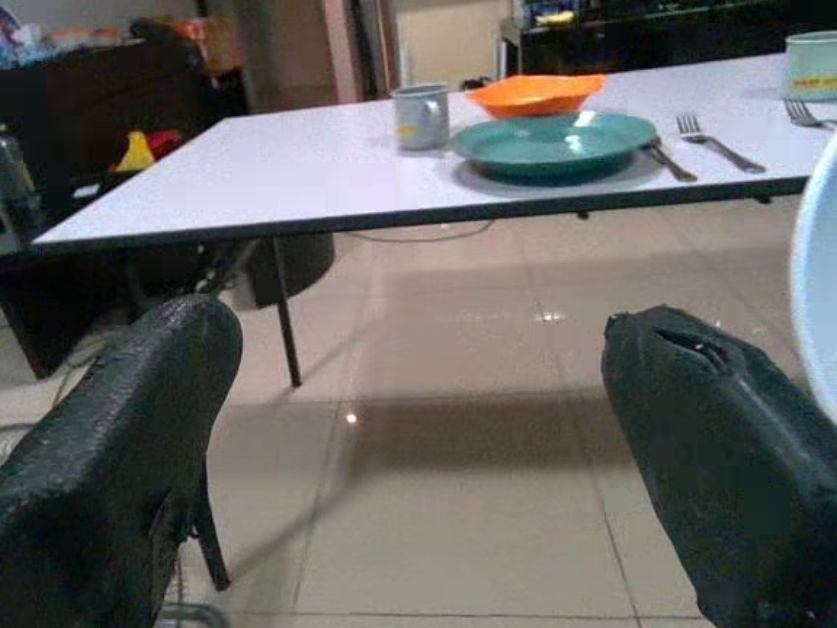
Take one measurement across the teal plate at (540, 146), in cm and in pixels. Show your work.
Actual span ≈ 21.5 cm
Opposite edges: (459, 154), (656, 136)
Apparent span = √((656 - 459)² + (154 - 136)²) = 198 px
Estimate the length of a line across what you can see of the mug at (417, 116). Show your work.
Actual span ≈ 7.4 cm
Opposite edges: (395, 118), (448, 115)
Apparent span = √((448 - 395)² + (118 - 115)²) = 53 px
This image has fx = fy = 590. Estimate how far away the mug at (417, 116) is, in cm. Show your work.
Distance = focal length · actual span / apparent span = 590 · 7.4 / 53 = 82.4 cm
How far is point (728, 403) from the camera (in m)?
0.069
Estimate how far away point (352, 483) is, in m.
1.163
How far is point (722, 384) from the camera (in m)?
0.071
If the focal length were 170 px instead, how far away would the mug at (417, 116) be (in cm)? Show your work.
Distance = focal length · actual span / apparent span = 170 · 7.4 / 53 = 23.7 cm
